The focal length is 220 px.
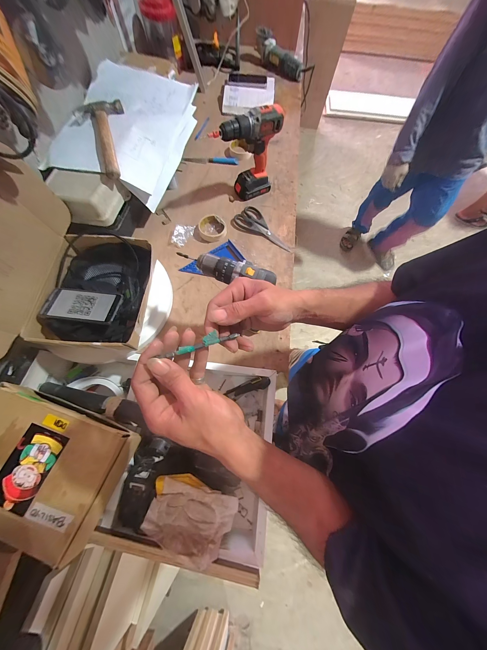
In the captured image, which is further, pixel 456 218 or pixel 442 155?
pixel 456 218

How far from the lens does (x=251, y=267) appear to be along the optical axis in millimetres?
413

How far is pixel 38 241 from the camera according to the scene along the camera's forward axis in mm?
485

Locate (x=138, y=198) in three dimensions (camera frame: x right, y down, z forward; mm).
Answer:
(-295, -356, 612)

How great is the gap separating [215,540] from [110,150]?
928mm

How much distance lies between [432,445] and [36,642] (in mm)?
605

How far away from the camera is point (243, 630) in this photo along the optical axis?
37.23 inches

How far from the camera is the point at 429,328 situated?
0.694ft

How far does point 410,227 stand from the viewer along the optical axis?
1.250 metres

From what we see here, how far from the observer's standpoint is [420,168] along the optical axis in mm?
999

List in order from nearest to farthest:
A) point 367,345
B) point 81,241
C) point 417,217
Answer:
point 367,345 < point 81,241 < point 417,217

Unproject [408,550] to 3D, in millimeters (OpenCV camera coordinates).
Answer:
(122, 167, 157)

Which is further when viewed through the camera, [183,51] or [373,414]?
[183,51]

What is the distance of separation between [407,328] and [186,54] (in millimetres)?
1394

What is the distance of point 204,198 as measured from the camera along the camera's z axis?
771 mm

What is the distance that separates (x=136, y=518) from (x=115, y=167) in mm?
815

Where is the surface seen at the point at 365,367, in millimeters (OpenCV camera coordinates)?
(162, 57, 283)

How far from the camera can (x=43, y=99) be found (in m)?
0.559

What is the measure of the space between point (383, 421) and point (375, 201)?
62.89 inches

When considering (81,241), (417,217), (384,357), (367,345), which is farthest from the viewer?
(417,217)

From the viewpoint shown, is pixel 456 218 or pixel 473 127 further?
pixel 456 218

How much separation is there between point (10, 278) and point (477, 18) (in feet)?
4.924

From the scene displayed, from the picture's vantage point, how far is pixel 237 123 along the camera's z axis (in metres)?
0.547
